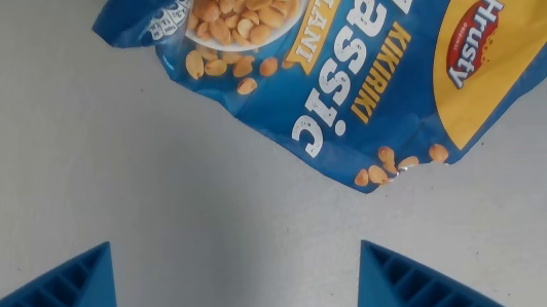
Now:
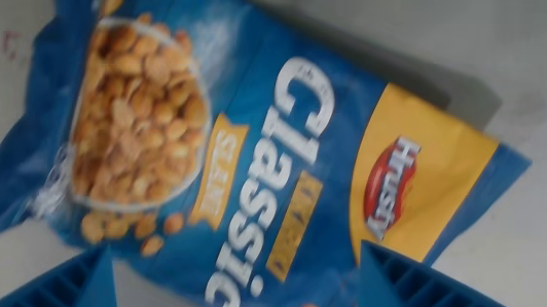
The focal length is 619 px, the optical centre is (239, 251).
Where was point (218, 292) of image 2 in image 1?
[303, 132]
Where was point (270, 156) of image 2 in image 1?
[368, 5]
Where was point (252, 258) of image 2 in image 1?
[338, 102]
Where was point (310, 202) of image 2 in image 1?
[397, 52]
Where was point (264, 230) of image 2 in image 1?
[352, 77]
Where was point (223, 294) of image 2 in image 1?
[308, 134]
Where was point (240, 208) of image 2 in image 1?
[332, 55]
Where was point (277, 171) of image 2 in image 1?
[372, 20]
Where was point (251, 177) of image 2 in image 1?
[348, 24]
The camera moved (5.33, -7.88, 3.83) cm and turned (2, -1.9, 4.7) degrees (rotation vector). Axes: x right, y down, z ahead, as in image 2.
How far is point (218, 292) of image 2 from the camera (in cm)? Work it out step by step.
Same point in image 1: (303, 132)
Lens distortion: small
Corrected for the turn = (303, 132) rotated by (-2, 1.9, -4.7) degrees = (314, 148)
Parallax in y = 148 − 292 = -144 px
Pixels from centre = 148 − 251 = -103 px
Depth = (focal length × move down − pixels from centre × move ahead) / parallax = (619 × (-7.88) − (-103) × 3.83) / (-144) = (-4877.72 − (-394.49)) / (-144) = -4483.23 / (-144) = 31.1 cm
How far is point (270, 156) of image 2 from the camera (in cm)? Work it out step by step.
Same point in image 1: (368, 5)
Lens distortion: small
Corrected for the turn = (368, 5) rotated by (-2, 1.9, -4.7) degrees = (368, 18)
Parallax in y = 18 − 156 = -138 px
Pixels from centre = 18 − 251 = -233 px
Depth = (focal length × move down − pixels from centre × move ahead) / parallax = (619 × (-7.88) − (-233) × 3.83) / (-138) = (-4877.72 − (-892.39)) / (-138) = -3985.33 / (-138) = 28.9 cm
